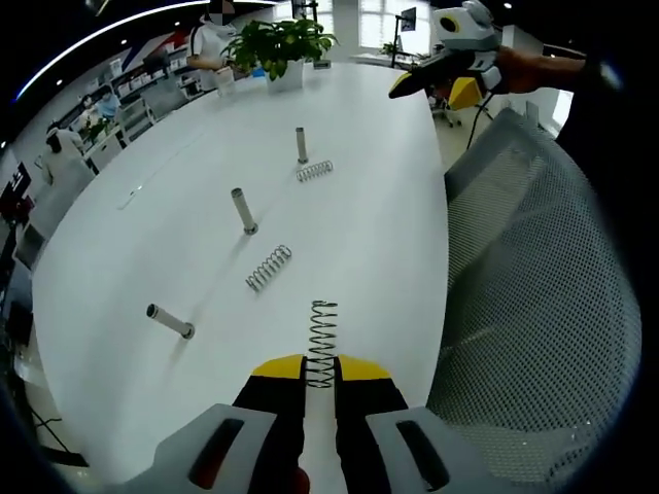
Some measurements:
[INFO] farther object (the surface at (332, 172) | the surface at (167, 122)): the surface at (167, 122)
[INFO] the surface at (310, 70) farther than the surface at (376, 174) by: 68.0 cm
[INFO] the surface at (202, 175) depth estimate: 32.0 cm
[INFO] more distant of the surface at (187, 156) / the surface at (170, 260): the surface at (187, 156)
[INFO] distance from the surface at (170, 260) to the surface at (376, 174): 30.2 cm
